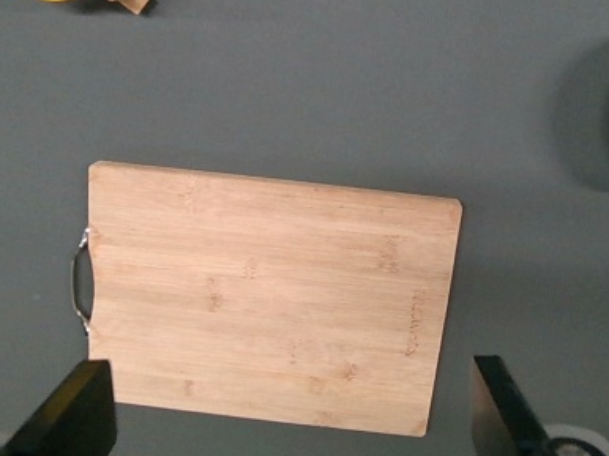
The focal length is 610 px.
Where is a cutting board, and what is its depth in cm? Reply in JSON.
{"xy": [273, 295], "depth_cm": 56.3}
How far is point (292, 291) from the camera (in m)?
0.56
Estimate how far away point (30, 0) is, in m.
0.52
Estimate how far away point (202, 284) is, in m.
0.56
